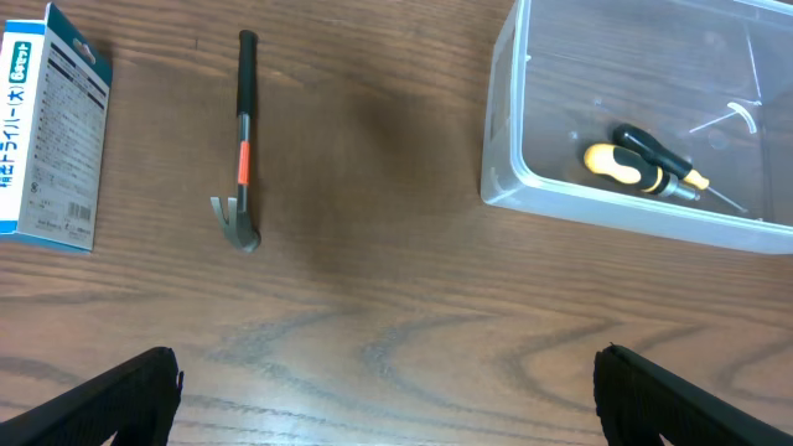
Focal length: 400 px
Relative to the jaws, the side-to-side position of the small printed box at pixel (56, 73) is 218mm to the left.
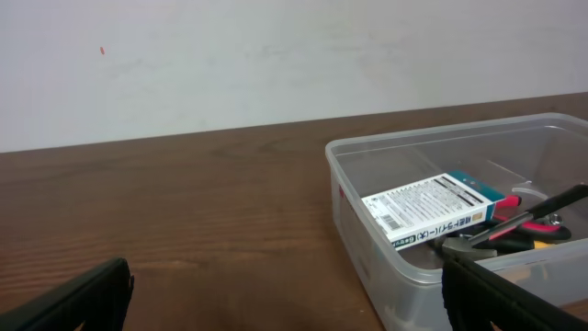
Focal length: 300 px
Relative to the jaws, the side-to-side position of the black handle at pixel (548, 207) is 259mm to the right.
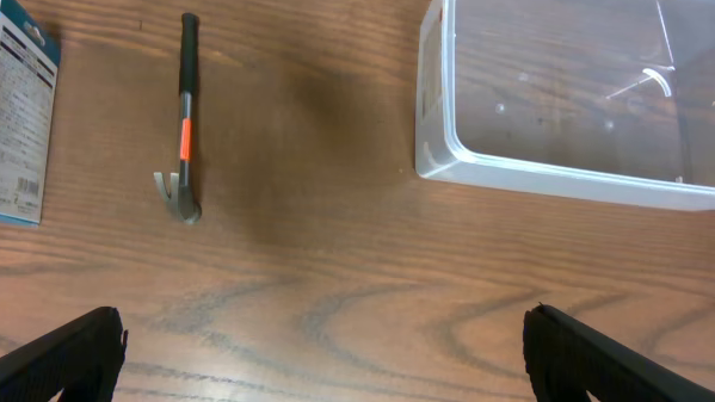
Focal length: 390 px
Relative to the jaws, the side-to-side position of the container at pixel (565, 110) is 230mm to the right.
